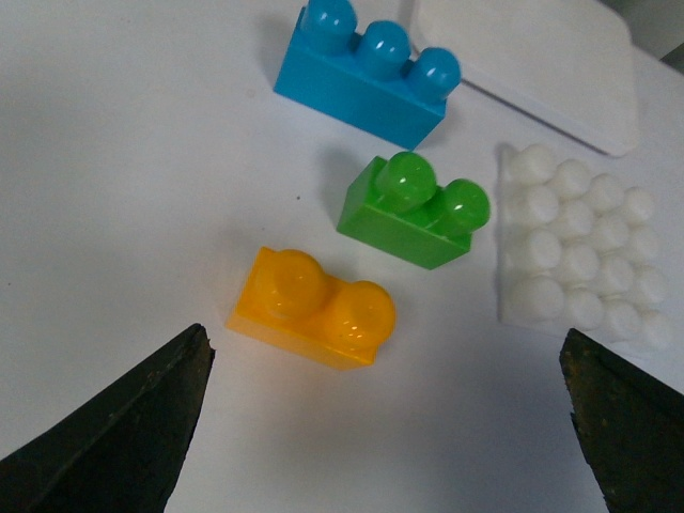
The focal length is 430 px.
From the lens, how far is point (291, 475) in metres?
0.19

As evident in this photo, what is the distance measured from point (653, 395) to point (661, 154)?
0.44 meters

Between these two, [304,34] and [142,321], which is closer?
[142,321]

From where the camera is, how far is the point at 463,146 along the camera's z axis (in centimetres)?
30.4

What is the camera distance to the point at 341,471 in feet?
0.66

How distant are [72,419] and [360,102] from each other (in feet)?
0.72

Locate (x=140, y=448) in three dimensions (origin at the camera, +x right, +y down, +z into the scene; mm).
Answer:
(-34, 32, 72)

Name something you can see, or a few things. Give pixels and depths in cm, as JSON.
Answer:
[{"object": "yellow block", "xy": [316, 309], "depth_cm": 17.0}, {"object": "table", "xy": [129, 160], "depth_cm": 21.1}, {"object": "green brick", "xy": [413, 213], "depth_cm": 21.4}]

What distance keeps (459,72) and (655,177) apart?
10.88 inches

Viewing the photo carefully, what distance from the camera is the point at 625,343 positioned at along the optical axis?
27.8 centimetres

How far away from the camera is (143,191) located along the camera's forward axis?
20.9 centimetres

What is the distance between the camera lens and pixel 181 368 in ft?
0.27

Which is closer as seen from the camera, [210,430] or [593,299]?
[210,430]

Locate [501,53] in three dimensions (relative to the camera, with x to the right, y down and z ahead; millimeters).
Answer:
(125, -163, 329)

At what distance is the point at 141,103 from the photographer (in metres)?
0.22

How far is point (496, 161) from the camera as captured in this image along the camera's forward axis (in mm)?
313

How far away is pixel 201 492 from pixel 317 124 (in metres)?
0.20

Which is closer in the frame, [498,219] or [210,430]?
[210,430]
